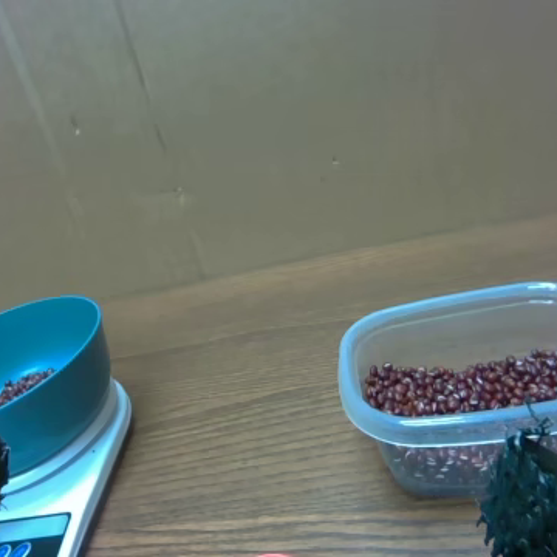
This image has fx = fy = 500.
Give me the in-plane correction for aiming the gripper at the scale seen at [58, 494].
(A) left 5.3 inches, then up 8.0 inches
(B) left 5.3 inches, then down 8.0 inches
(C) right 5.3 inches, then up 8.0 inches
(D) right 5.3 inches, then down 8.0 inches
B
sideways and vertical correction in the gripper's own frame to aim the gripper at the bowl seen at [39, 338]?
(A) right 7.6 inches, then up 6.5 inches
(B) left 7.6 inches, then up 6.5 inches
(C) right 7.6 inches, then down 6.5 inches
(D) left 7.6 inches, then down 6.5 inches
D
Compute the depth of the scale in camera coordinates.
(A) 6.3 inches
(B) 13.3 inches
B
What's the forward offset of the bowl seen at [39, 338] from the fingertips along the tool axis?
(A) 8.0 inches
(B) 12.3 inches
B
